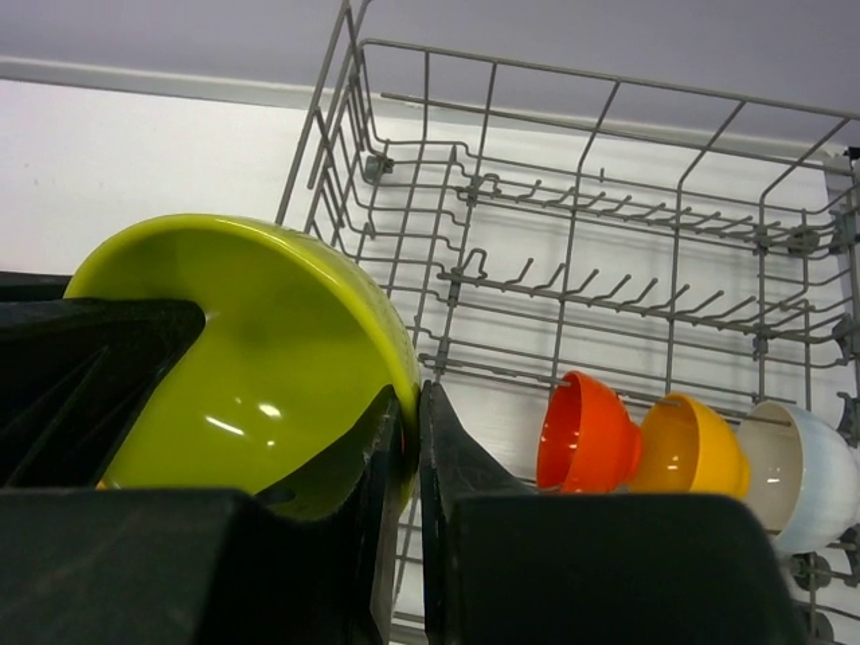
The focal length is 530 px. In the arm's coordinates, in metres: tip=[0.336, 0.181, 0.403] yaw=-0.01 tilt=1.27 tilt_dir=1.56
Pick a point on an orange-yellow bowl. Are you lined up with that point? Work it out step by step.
Orange-yellow bowl: pixel (692, 448)
Where the gripper would land if lowered vertically: (414, 394)
Gap right in the picture ≈ 0.197 m
Gap up in the picture ≈ 0.026 m (measured in the arm's xy plane; from this camera angle, the point appears below the landing spot)
Picture right, in the arm's axes = (cos(yaw), sin(yaw)) = (cos(-0.01), sin(-0.01)) = (1.000, -0.010)
Picture up, in the arm's axes = (-sin(yaw), cos(yaw)) = (0.010, 1.000)
Move = gap right · picture right + gap up · picture up = 0.197 · (1.000, -0.010) + 0.026 · (0.010, 1.000) = (0.197, 0.024) m
New position = tip + move = (0.336, 0.181) + (0.197, 0.024) = (0.533, 0.205) m
Length of the move = √(0.197² + 0.024²) = 0.198 m
Lined up (within 0.02 m)? 0.198 ≥ 0.02, so no
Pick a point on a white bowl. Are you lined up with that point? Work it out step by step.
White bowl: pixel (806, 473)
Where the gripper would land if lowered vertically: (414, 394)
Gap right in the picture ≈ 0.264 m
Gap up in the picture ≈ 0.003 m
Picture right, in the arm's axes = (cos(yaw), sin(yaw)) = (cos(-0.01), sin(-0.01)) = (1.000, -0.010)
Picture up, in the arm's axes = (-sin(yaw), cos(yaw)) = (0.010, 1.000)
Move = gap right · picture right + gap up · picture up = 0.264 · (1.000, -0.010) + 0.003 · (0.010, 1.000) = (0.264, 0.000) m
New position = tip + move = (0.336, 0.181) + (0.264, 0.000) = (0.600, 0.181) m
Length of the move = √(0.264² + 0.000²) = 0.264 m
Lined up (within 0.02 m)? 0.264 ≥ 0.02, so no
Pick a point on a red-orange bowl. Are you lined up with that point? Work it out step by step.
Red-orange bowl: pixel (587, 433)
Where the gripper would land if lowered vertically: (414, 394)
Gap right in the picture ≈ 0.114 m
Gap up in the picture ≈ 0.034 m (measured in the arm's xy plane; from this camera angle, the point appears below the landing spot)
Picture right, in the arm's axes = (cos(yaw), sin(yaw)) = (cos(-0.01), sin(-0.01)) = (1.000, -0.010)
Picture up, in the arm's axes = (-sin(yaw), cos(yaw)) = (0.010, 1.000)
Move = gap right · picture right + gap up · picture up = 0.114 · (1.000, -0.010) + 0.034 · (0.010, 1.000) = (0.114, 0.033) m
New position = tip + move = (0.336, 0.181) + (0.114, 0.033) = (0.450, 0.214) m
Length of the move = √(0.114² + 0.033²) = 0.119 m
Lined up (within 0.02 m)? 0.119 ≥ 0.02, so no
